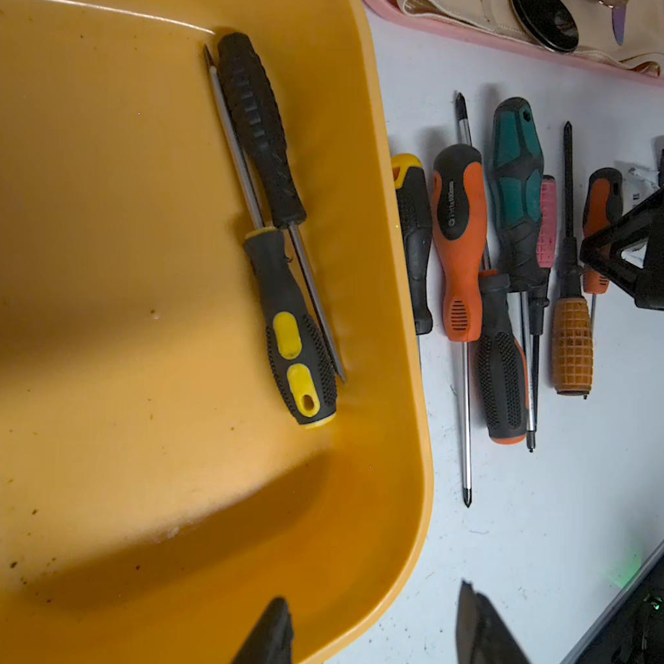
Q: The black handle at pixel (259, 125) or the storage box, farther from camera?
1) the black handle
2) the storage box
A: 1) the black handle
Q: Depth to the black-and-yellow handle at pixel (297, 347), please.
1) 7 inches
2) 13 inches
3) 21 inches
A: 1) 7 inches
